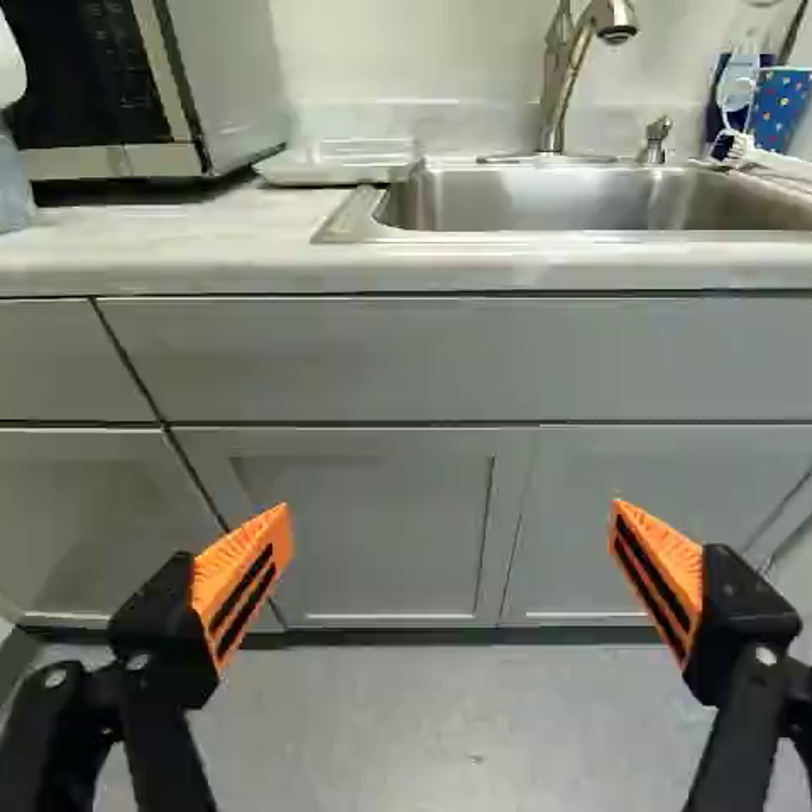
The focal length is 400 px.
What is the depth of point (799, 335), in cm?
40.9
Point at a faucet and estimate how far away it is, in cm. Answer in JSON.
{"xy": [609, 21], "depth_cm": 47.8}
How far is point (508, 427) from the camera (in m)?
0.483
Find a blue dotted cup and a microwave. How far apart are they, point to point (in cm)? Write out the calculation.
Blue dotted cup: pixel (782, 93), depth ≈ 61.8 cm
Microwave: pixel (148, 88), depth ≈ 43.3 cm
Difference across the image ≈ 87.3 cm
Depth difference = 61.8 - 43.3 = 18.5 cm
Total distance = √(difference across the image² + depth difference²) = √(87.3² + 18.5²) = 89.2 cm
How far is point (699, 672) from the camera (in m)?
0.116
